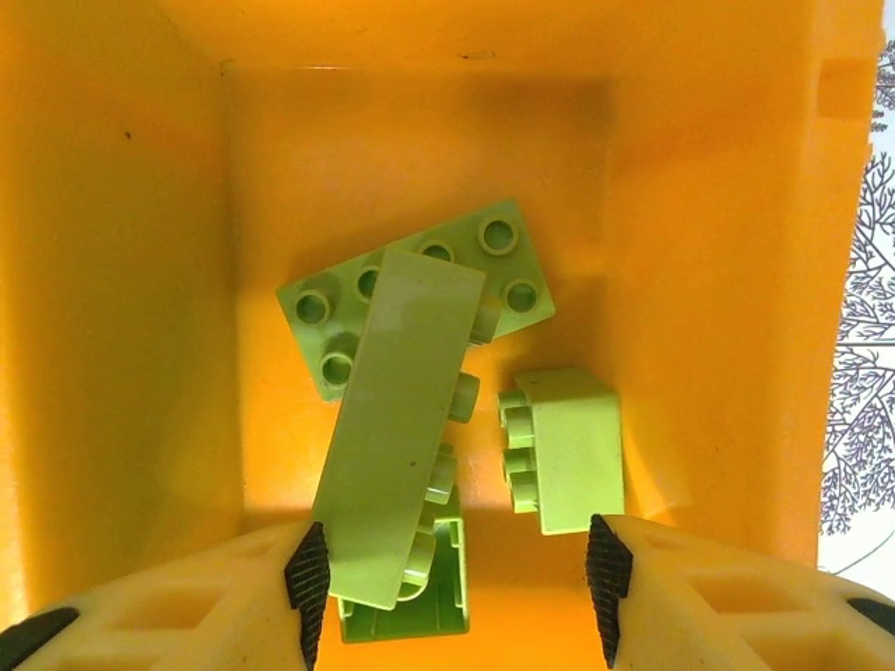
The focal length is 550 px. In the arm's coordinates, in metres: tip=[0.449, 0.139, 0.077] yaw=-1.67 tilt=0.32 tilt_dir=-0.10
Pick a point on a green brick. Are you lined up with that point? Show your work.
Green brick: pixel (389, 469)
Going straight down, the gripper lands at: (455, 440)
Offset right in the picture ≈ -0.013 m
Offset up in the picture ≈ 0.011 m (as if seen from straight overhead; perspective puts the point's pixel below the landing spot)
Picture right, in the arm's axes = (cos(yaw), sin(yaw)) = (cos(-1.67), sin(-1.67)) = (-0.099, -0.995)
Picture up, in the arm's axes = (-sin(yaw), cos(yaw)) = (0.995, -0.099)
Move = offset right × picture right + offset up × picture up = -0.013 × (-0.099, -0.995) + 0.011 × (0.995, -0.099) = (0.012, 0.012) m
Target = tip + move = (0.449, 0.139) + (0.012, 0.012) = (0.461, 0.151) m
Length of the move = √(0.012² + 0.012²) = 0.017 m
Lined up (within 0.02 m)? 0.017 < 0.02, so yes
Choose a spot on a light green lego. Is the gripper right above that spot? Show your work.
Light green lego: pixel (561, 422)
Going straight down, the gripper lands at: (455, 440)
Offset right in the picture ≈ 0.023 m
Offset up in the picture ≈ 0.013 m
Picture right, in the arm's axes = (cos(yaw), sin(yaw)) = (cos(-1.67), sin(-1.67)) = (-0.099, -0.995)
Picture up, in the arm's axes = (-sin(yaw), cos(yaw)) = (0.995, -0.099)
Move = offset right × picture right + offset up × picture up = 0.023 × (-0.099, -0.995) + 0.013 × (0.995, -0.099) = (0.011, -0.024) m
Target = tip + move = (0.449, 0.139) + (0.011, -0.024) = (0.460, 0.115) m
Length of the move = √(0.011² + (-0.024)²) = 0.026 m
Lined up (within 0.02 m)? 0.026 ≥ 0.02, so no
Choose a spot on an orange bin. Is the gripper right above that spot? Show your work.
Orange bin: pixel (203, 153)
Going straight down, the gripper lands at: (455, 440)
Offset right in the picture ≈ -0.057 m
Offset up in the picture ≈ 0.075 m
Picture right, in the arm's axes = (cos(yaw), sin(yaw)) = (cos(-1.67), sin(-1.67)) = (-0.099, -0.995)
Picture up, in the arm's axes = (-sin(yaw), cos(yaw)) = (0.995, -0.099)
Move = offset right × picture right + offset up × picture up = -0.057 × (-0.099, -0.995) + 0.075 × (0.995, -0.099) = (0.080, 0.049) m
Target = tip + move = (0.449, 0.139) + (0.080, 0.049) = (0.529, 0.188) m
Length of the move = √(0.080² + 0.049²) = 0.094 m
Lined up (within 0.02 m)? 0.094 ≥ 0.02, so no
